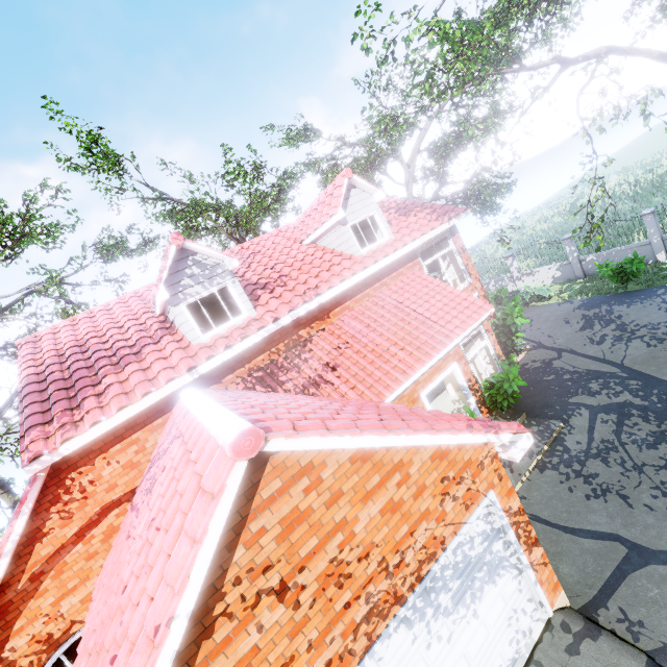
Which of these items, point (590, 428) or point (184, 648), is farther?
point (590, 428)

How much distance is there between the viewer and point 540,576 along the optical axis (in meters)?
5.39

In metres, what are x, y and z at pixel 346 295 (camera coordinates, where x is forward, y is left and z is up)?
(11.17, -0.44, 1.27)

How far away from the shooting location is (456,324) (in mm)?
10469

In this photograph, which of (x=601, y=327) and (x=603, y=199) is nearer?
(x=601, y=327)

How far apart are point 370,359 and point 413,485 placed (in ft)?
17.8

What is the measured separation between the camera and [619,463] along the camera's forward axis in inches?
298

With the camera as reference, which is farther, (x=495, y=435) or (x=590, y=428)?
(x=590, y=428)

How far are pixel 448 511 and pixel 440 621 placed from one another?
1.45 metres

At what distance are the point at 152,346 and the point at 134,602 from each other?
6667 mm

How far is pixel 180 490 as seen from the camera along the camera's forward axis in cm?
391

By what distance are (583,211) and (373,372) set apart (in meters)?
32.1

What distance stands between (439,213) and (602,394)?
27.8 feet

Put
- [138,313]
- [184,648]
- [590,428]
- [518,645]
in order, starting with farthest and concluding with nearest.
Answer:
[138,313] → [590,428] → [518,645] → [184,648]

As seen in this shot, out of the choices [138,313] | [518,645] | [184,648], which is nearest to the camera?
[184,648]

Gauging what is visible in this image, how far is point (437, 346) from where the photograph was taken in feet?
32.1

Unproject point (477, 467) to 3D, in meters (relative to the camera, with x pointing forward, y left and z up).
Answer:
(4.93, -2.14, -1.98)

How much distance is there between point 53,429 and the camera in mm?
7211

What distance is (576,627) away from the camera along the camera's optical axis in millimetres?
5184

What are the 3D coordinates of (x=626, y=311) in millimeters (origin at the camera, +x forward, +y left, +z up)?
(13094, -11518, 880)

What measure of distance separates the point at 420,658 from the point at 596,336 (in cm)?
1275

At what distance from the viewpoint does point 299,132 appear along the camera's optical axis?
23.5m

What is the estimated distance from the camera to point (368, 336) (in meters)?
10.4
